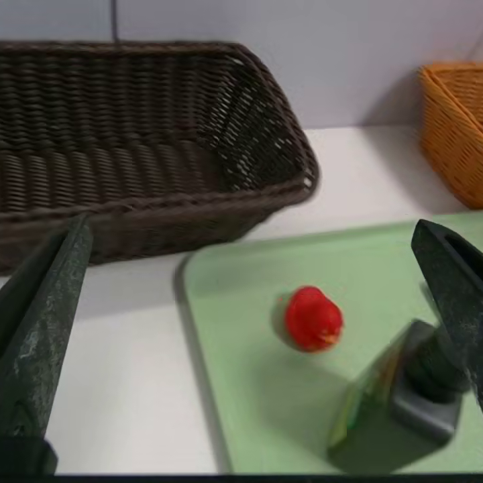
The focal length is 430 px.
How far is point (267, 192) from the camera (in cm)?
30.3
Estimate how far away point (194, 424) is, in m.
0.292
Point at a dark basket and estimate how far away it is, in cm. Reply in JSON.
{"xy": [34, 133], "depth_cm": 40.1}
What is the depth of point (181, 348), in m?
0.325
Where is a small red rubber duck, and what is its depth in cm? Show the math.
Location: (312, 317)
Endpoints: (289, 298), (334, 343)
Size in pixels = √((334 - 289)² + (343 - 298)²) = 64 px
True size ≈ 4.7 cm
Distance from the camera = focal length · true size / size in pixels = 430 · 4.7 / 64 = 31.6 cm
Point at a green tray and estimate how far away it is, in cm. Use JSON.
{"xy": [279, 386], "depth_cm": 31.5}
